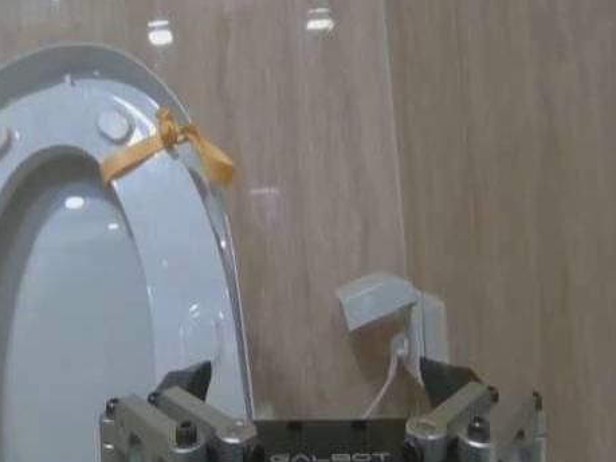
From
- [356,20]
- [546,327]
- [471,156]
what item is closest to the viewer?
[546,327]

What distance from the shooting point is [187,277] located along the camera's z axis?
426 millimetres

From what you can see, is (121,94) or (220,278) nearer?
(220,278)

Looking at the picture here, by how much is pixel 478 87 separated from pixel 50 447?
1.996 feet

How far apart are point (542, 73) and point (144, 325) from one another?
1.544 feet

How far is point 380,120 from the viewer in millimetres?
796

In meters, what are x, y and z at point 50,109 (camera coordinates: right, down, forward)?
(-0.286, -0.101, 0.475)

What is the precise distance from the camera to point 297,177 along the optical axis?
77.4cm

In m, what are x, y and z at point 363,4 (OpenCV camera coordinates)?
(0.101, -0.315, 0.812)

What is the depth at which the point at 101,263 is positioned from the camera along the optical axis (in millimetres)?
476

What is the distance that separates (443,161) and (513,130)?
0.20m

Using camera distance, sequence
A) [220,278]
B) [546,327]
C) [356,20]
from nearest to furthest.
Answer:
1. [220,278]
2. [546,327]
3. [356,20]

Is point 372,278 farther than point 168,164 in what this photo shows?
Yes

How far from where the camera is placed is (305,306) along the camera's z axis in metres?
0.76

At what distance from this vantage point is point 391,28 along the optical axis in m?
0.81

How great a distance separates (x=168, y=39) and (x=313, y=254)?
1.258ft

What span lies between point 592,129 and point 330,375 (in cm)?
48.5

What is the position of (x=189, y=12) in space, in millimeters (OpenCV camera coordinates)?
(-212, -292, 774)

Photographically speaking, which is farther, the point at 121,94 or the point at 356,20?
the point at 356,20

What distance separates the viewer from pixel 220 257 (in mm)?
432

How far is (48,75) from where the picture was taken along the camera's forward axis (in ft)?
1.69

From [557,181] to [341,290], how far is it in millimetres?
359

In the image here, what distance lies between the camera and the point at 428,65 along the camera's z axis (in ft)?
2.42
